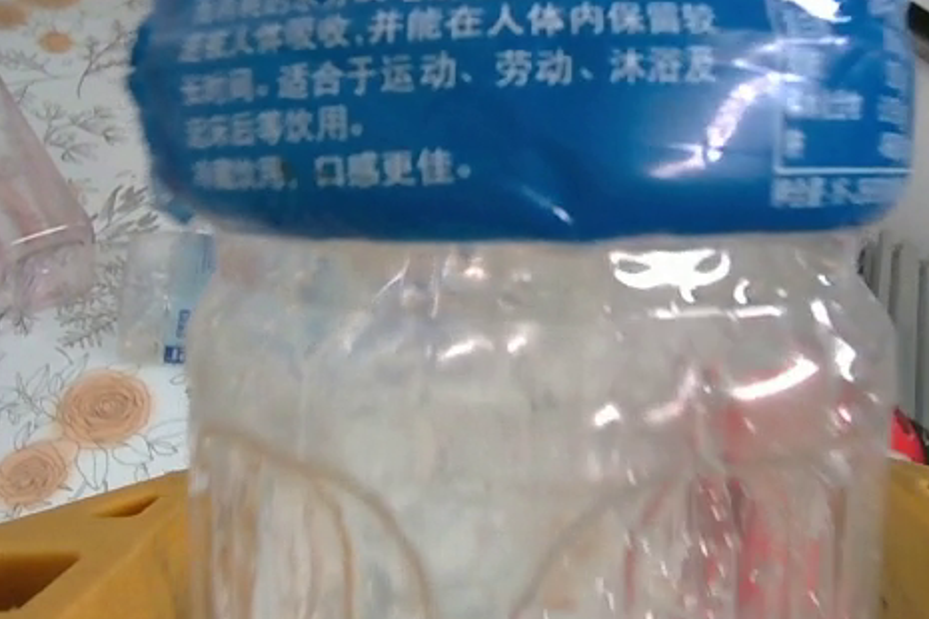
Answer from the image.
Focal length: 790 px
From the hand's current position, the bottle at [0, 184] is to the left.
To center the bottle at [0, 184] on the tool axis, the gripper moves 0.244 meters to the left and 0.071 meters down.
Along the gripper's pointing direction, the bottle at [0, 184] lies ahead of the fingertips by 0.256 meters.
